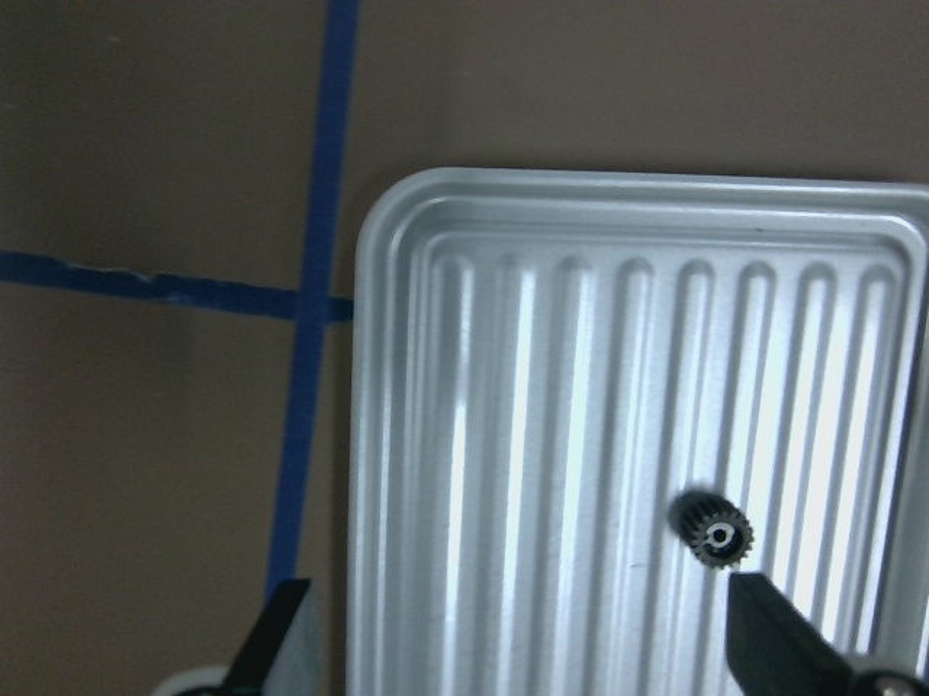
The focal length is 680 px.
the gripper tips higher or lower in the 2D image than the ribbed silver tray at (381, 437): lower
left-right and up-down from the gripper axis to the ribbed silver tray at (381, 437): 0.039 m to the left; 0.023 m up
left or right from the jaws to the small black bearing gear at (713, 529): right
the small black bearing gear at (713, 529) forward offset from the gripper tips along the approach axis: 0.058 m
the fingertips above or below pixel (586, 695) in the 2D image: above
